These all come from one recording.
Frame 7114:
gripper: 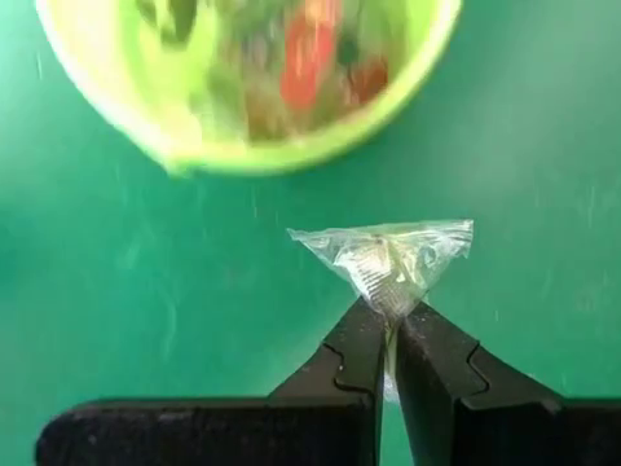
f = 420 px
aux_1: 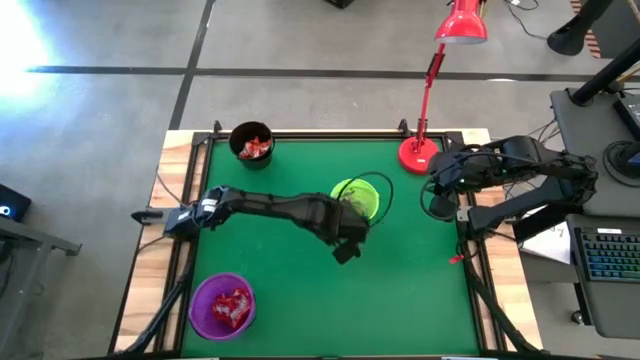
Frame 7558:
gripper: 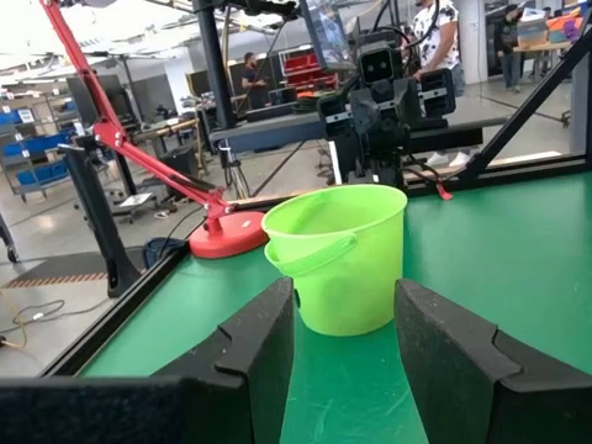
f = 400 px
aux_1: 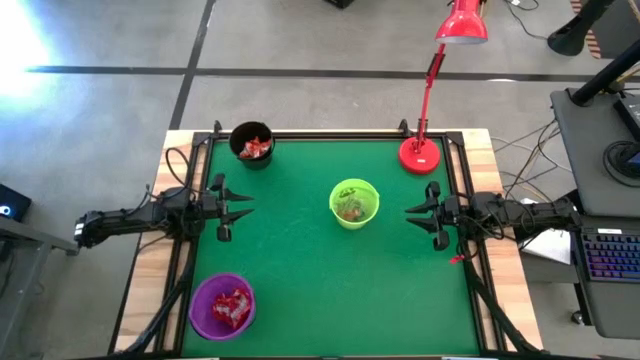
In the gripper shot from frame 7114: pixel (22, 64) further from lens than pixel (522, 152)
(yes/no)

Yes

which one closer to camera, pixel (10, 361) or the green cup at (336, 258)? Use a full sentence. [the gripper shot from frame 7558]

Depth-wise, of pixel (10, 361) and the green cup at (336, 258), the nearer is the green cup at (336, 258).

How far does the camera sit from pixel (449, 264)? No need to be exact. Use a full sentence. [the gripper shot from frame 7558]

The depth of pixel (449, 264) is 48 centimeters.

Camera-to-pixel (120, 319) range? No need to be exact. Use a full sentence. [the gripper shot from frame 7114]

From the lens, pixel (120, 319) is about 28 centimeters away.

